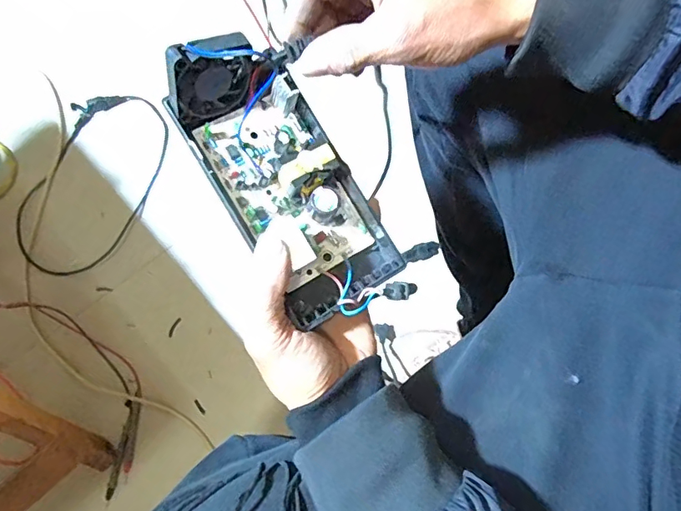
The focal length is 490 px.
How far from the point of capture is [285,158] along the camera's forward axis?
0.298 m

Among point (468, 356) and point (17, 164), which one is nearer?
point (468, 356)

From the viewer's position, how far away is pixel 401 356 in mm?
753

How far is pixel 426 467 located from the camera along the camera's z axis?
11.19 inches

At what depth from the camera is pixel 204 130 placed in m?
0.314

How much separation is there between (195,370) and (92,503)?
0.247 metres

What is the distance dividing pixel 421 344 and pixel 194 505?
473 millimetres

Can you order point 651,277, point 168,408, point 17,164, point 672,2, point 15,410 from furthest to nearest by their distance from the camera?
point 17,164, point 168,408, point 15,410, point 651,277, point 672,2

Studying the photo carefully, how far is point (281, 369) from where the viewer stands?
0.290 metres

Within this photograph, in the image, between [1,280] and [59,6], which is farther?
[59,6]

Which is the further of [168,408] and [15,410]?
[168,408]

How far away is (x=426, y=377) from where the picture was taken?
37.9 centimetres

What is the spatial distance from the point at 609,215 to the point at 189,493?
37.9cm

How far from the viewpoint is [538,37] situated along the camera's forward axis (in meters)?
0.275

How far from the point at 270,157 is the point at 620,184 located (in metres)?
0.283

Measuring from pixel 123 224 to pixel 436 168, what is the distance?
22.94 inches

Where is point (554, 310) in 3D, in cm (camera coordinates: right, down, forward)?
(16.6, 4.2, 37.5)

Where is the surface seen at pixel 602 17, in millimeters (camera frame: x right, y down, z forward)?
(142, -129, 262)

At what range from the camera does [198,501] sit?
0.322 m

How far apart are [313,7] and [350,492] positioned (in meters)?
0.287

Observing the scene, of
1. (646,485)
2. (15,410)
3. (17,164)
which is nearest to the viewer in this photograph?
(646,485)

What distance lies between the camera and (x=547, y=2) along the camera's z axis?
261mm

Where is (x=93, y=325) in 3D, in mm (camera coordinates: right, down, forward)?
(-415, 117, 816)
